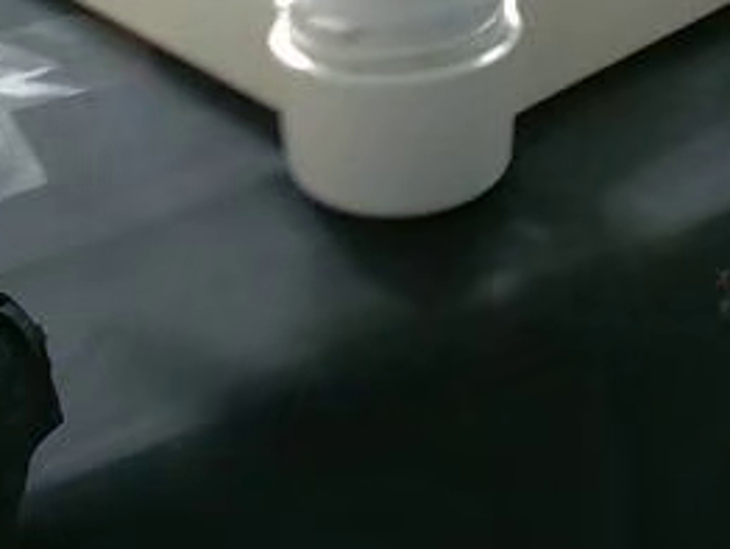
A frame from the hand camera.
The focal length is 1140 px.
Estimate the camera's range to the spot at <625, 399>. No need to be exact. 21cm
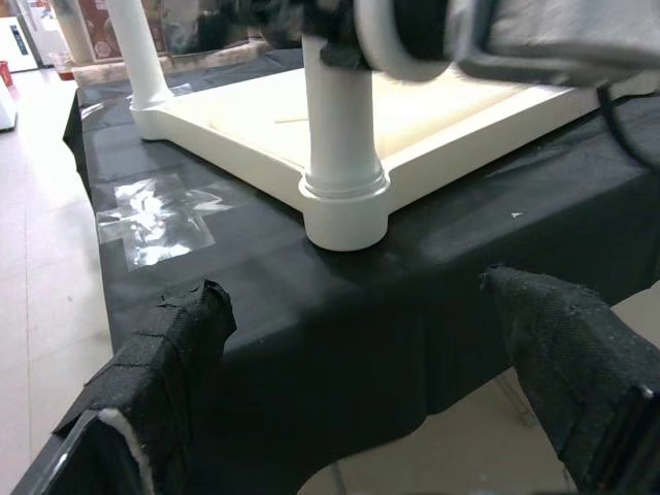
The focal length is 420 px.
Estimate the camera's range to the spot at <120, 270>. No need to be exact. 23cm
